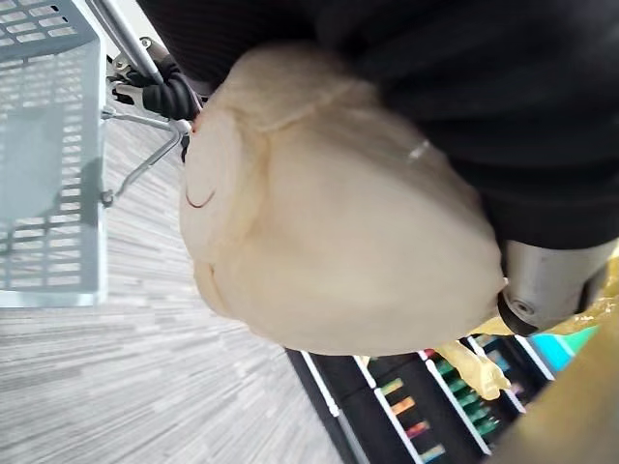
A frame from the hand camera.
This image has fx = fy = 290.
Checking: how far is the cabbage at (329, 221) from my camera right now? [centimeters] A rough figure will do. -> 6 centimeters.
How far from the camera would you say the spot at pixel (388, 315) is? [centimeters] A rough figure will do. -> 6 centimeters.
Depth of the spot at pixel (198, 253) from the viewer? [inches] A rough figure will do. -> 3 inches.
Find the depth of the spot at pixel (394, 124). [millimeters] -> 54 millimeters.
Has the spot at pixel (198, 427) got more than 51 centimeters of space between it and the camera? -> Yes.
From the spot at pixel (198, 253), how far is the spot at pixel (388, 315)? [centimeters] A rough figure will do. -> 5 centimeters.
